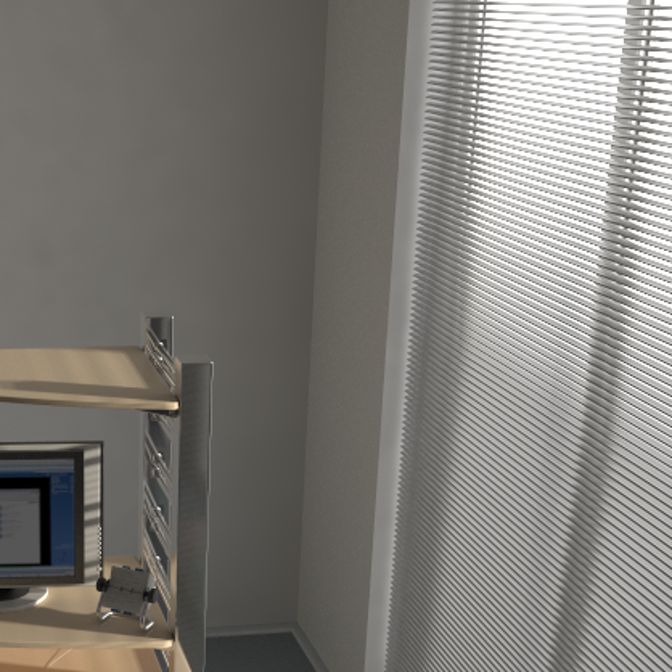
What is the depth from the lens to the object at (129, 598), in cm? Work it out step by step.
Opposite edges: (116, 565), (107, 619)
Actual size across the line of sight ≈ 13.2 cm
Apparent size = sqrt((116 - 107)^2 + (619 - 565)^2) = 55 px
Focal length ≈ 1430 px
Distance = focal length * actual size / apparent size = 1430 * 13.2 / 55 = 343.2 cm
